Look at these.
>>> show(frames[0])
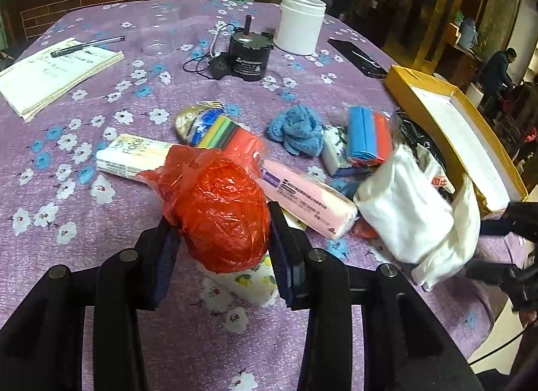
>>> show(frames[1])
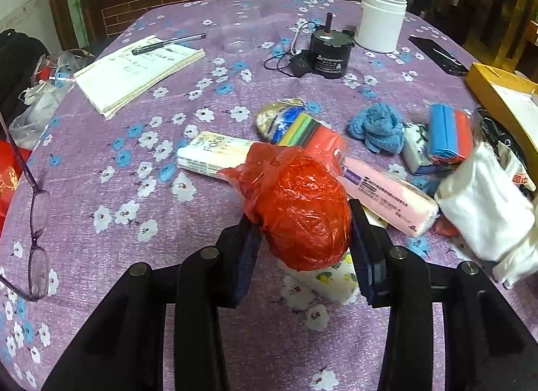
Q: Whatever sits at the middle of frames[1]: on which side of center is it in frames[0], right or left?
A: Left
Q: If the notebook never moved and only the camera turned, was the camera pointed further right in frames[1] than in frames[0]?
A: No
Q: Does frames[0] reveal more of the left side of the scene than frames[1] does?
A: No
